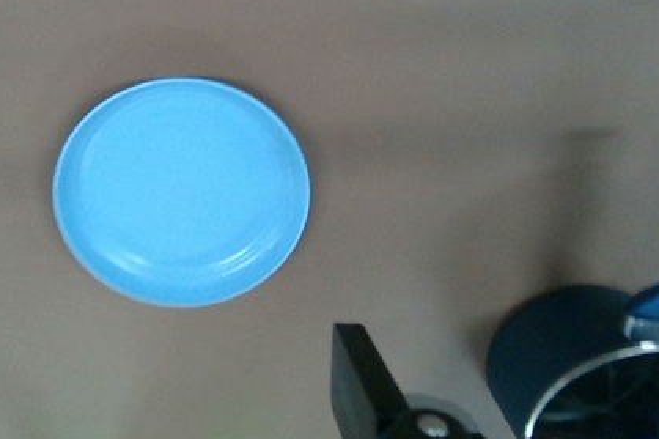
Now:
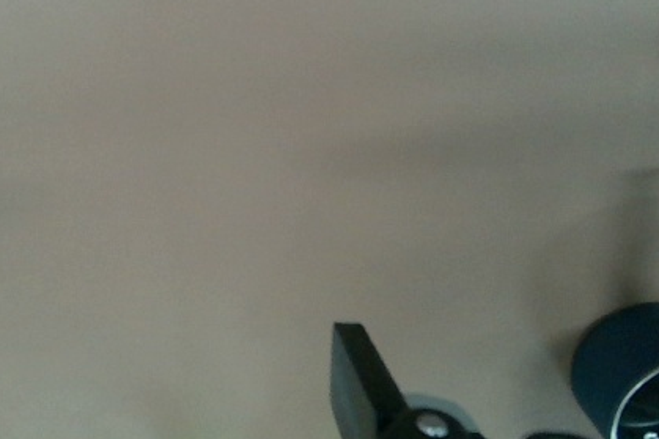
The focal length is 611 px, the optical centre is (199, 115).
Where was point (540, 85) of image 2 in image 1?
[472, 21]
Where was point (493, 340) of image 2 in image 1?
[401, 325]
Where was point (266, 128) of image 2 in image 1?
[130, 64]
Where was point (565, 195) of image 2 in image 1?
[494, 158]
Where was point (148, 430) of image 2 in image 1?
[0, 422]
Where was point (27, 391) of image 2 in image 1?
out of view
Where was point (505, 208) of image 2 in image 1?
[423, 172]
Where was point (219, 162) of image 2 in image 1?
[71, 107]
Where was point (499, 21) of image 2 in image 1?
out of view
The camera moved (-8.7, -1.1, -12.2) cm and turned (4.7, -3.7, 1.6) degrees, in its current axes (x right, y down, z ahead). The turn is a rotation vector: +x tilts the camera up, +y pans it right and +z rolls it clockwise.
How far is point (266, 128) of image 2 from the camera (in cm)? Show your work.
In image 1: (130, 64)
Lens distortion: small
With the camera's turn undone = (130, 64) rotated by (-4.7, 3.7, -1.6) degrees = (169, 116)
Shift in x = 169 - 266 = -97 px
Pixels from centre = 169 - 199 = -30 px
Depth = (focal length · move right - pixels from centre · move ahead) / shift = (611 · (-8.7) - (-30) · (-12.2)) / (-97) = (-5315.7 - 366) / (-97) = -5681.7 / (-97) = 58.6 cm
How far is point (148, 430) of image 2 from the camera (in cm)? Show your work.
In image 1: (0, 422)
Lens distortion: small
With the camera's turn undone = (0, 422) rotated by (-4.7, 3.7, -1.6) degrees = (44, 486)
Shift in x = 44 - 148 = -104 px
Pixels from centre = 44 - 199 = -155 px
Depth = (focal length · move right - pixels from centre · move ahead) / shift = (611 · (-8.7) - (-155) · (-12.2)) / (-104) = (-5315.7 - 1891) / (-104) = -7206.7 / (-104) = 69.3 cm
